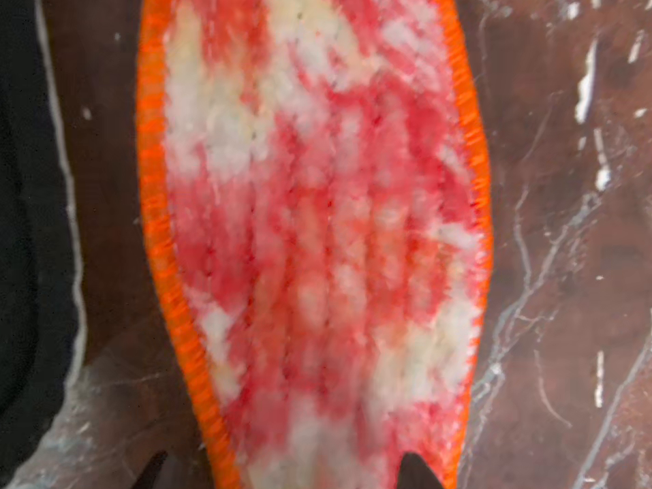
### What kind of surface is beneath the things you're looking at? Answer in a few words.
Dark brown marble with white veins

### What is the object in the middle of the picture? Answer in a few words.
A fuzzy red and white fabric piece with orange edging

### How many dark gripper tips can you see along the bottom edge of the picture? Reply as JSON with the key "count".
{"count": 2}

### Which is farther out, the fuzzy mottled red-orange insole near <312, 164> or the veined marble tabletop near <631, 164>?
The veined marble tabletop.

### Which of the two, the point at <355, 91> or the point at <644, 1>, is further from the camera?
The point at <644, 1>.

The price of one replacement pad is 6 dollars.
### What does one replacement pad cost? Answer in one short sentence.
One replacement pad costs 6 dollars.

